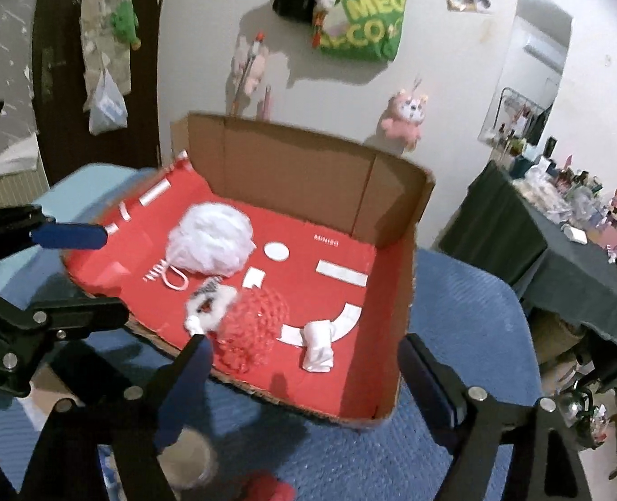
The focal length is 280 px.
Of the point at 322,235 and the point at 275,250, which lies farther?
the point at 322,235

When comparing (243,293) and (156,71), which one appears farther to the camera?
(156,71)

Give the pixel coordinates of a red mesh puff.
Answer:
(254,321)

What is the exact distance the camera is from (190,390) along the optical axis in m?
0.081

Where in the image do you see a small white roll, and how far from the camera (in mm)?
(317,345), 236 mm

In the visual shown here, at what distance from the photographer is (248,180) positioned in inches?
15.41

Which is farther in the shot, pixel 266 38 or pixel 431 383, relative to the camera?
pixel 266 38

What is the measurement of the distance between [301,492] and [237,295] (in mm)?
182

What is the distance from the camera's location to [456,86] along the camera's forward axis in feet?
2.863

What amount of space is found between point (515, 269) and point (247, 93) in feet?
4.051

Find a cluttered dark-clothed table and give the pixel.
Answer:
(573, 267)

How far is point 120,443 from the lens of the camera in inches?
1.77

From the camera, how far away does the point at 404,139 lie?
103.0 centimetres

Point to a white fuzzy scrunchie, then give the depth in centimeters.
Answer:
(210, 307), 24.0 centimeters

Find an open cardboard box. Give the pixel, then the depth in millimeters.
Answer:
(304, 177), 362 millimeters

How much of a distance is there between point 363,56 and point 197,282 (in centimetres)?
102.6

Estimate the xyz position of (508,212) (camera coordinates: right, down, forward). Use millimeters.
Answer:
(685, -140, 755)

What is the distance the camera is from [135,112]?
3.908 ft

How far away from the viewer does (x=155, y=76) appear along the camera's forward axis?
119.3 cm

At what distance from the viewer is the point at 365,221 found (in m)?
0.368

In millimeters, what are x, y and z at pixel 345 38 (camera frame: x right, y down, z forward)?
(137, -788, 792)

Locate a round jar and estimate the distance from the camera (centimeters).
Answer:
(187,459), 11.0 centimeters

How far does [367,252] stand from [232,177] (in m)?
0.229
